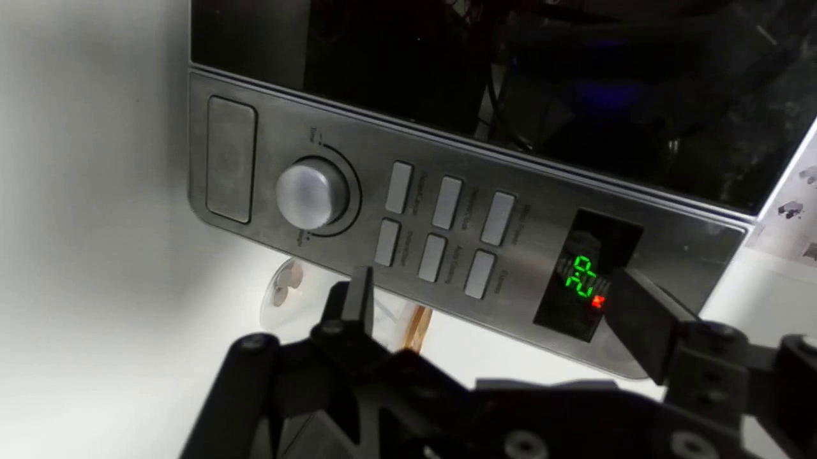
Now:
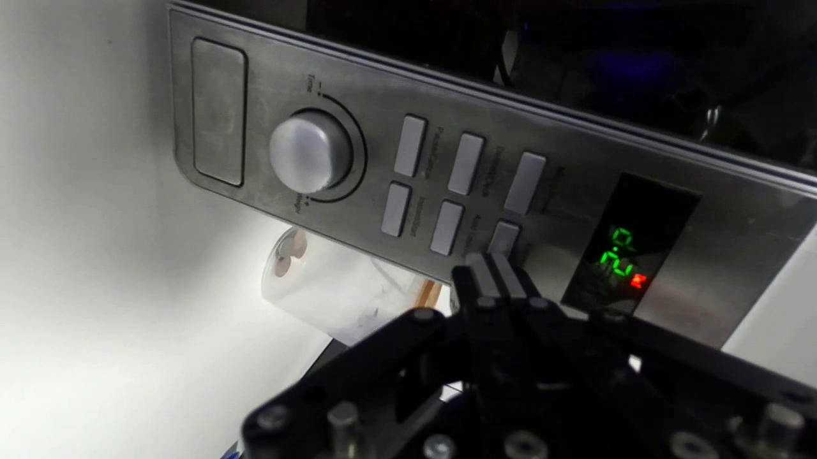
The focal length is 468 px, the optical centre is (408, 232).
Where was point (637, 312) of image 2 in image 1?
[598, 329]
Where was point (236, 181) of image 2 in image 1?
[244, 218]
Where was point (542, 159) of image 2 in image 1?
[512, 198]
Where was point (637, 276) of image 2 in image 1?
[597, 297]
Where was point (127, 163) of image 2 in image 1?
[146, 204]
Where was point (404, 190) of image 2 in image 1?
[395, 225]
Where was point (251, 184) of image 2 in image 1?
[257, 221]
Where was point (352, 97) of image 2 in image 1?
[349, 146]
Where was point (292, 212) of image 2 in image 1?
[294, 246]
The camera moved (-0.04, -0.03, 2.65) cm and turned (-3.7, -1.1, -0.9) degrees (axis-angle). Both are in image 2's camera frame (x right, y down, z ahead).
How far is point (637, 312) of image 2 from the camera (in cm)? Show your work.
In image 1: (598, 329)
Lens distortion: small
With the camera's turn undone = (598, 329) rotated by (3.7, 1.1, 0.9) degrees = (605, 302)
Disparity in x = 605 − 637 = -32 px
Pixels from centre = 605 − 408 = 197 px
Depth = (focal length × move right − pixels from centre × move ahead) / disparity = (468 × (-0.04) − 197 × 2.65) / (-32) = (-18.72 − 522.05) / (-32) = -540.77 / (-32) = 16.9 cm
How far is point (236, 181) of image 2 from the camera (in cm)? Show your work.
In image 1: (244, 218)
Lens distortion: small
With the camera's turn undone = (244, 218) rotated by (3.7, 1.1, 0.9) degrees = (254, 185)
Disparity in x = 254 − 236 = 18 px
Pixels from centre = 254 − 408 = -154 px
Depth = (focal length × move right − pixels from centre × move ahead) / disparity = (468 × (-0.04) − (-154) × 2.65) / 18 = (-18.72 − (-408.1)) / 18 = 389.38 / 18 = 21.6 cm
